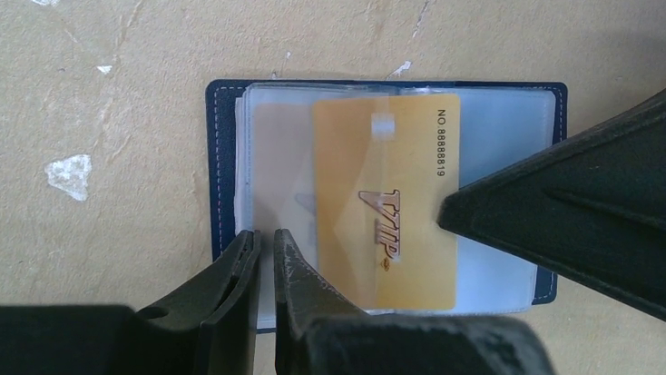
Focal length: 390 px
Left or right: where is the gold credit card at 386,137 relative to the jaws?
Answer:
right
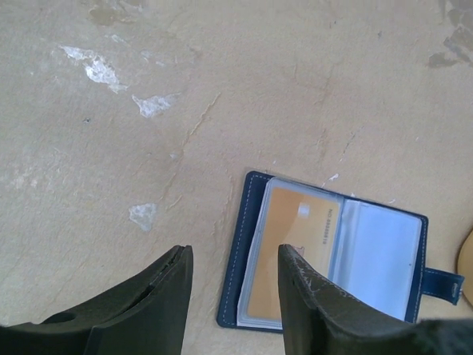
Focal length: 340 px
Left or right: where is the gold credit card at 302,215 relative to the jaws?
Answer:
right
